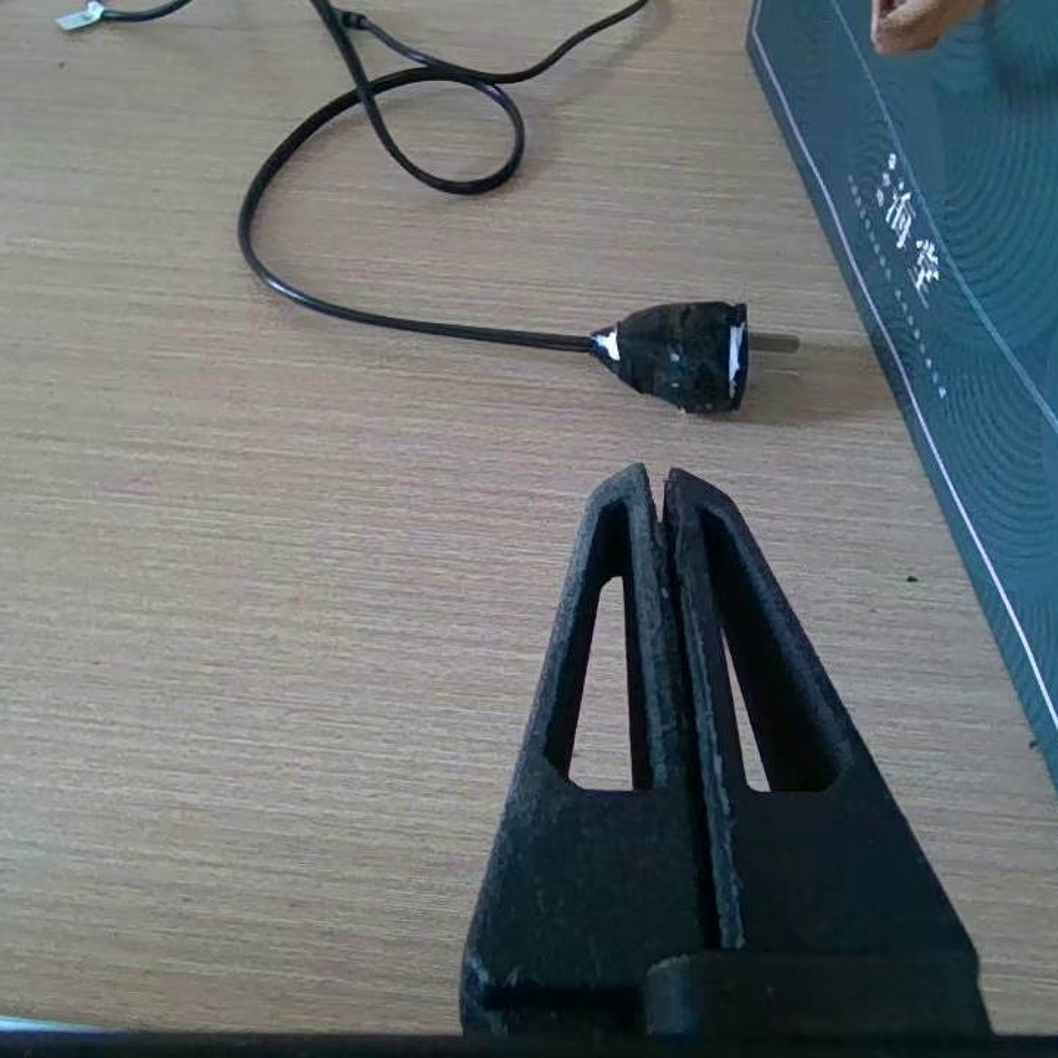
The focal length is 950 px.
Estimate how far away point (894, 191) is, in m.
0.25
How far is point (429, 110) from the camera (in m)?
0.34
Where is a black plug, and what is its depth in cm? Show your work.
Pixel: (675, 350)
Opposite edges: (694, 303), (694, 412)
Span in pixels = 412 - 303 = 109 px
Physical span ≈ 2.9 cm
Depth = focal length · physical span / span in pixels = 950 · 2.9 / 109 = 25.3 cm
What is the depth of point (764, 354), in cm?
28.1
